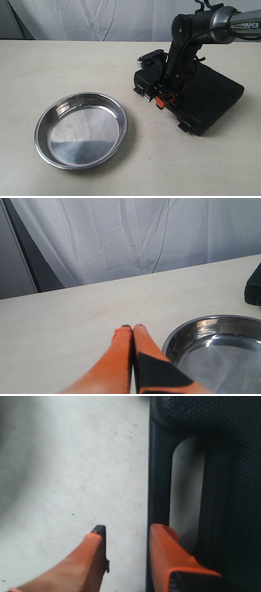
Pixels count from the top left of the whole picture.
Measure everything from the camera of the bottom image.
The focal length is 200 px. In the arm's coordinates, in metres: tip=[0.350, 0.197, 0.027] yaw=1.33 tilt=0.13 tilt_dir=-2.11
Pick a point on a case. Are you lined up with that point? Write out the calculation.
Case: pixel (228, 457)
Going straight down, the gripper lands at: (133, 514)
Error right in the image ≈ 0.047 m
Error up in the image ≈ 0.052 m
Image right, in the arm's axes = (cos(yaw), sin(yaw)) = (cos(1.33), sin(1.33)) = (0.238, 0.971)
Image up, in the arm's axes = (-sin(yaw), cos(yaw)) = (-0.971, 0.238)
Move = error right × image right + error up × image up = 0.047 × (0.238, 0.971) + 0.052 × (-0.971, 0.238) = (-0.039, 0.058) m
Target = tip + move = (0.350, 0.197) + (-0.039, 0.058) = (0.311, 0.255) m
Length of the move = √((-0.039)² + 0.058²) = 0.070 m
Lined up (within 0.02 m)? 0.070 ≥ 0.02, so no
